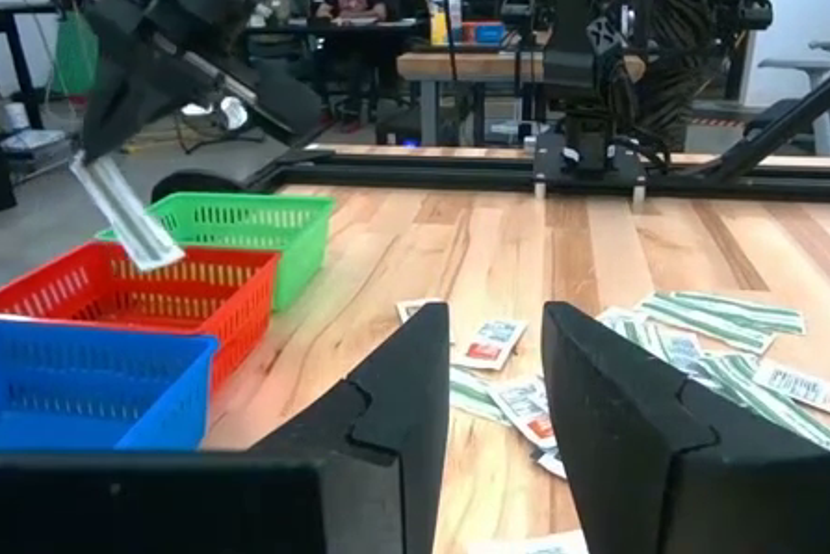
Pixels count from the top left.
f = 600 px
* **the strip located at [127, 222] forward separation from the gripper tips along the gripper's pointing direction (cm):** 21.6
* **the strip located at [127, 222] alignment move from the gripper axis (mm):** 186 to the left and 54 down
